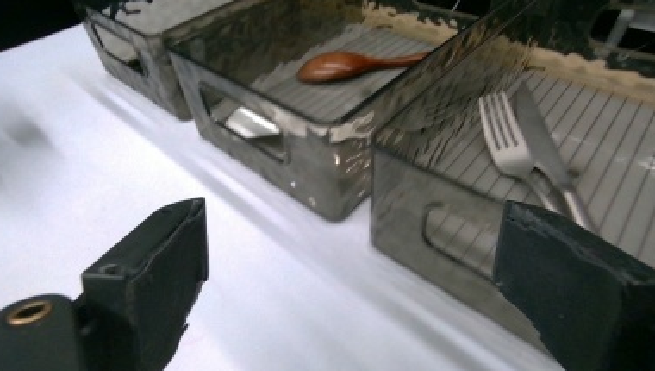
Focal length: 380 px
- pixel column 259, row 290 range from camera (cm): 20.3
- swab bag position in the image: Swab bag not visible
